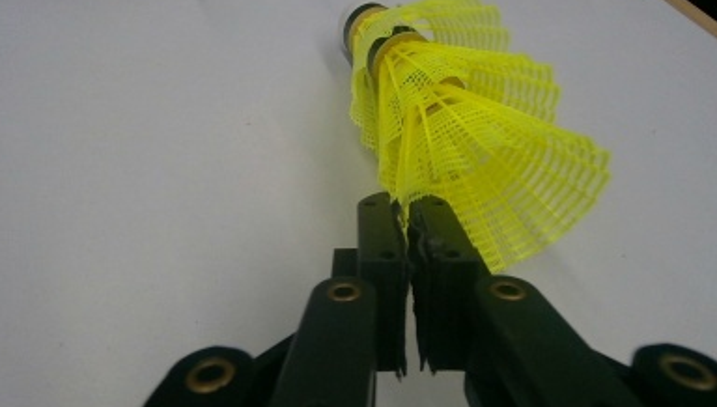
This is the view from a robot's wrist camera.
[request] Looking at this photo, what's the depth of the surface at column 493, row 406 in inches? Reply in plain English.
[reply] Depth: 2.6 inches.
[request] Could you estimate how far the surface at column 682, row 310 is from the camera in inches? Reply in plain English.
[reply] 6.0 inches, roughly.
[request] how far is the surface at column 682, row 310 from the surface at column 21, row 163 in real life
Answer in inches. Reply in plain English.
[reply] Roughly 9.5 inches.
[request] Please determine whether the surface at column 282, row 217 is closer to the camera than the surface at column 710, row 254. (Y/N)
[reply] Y
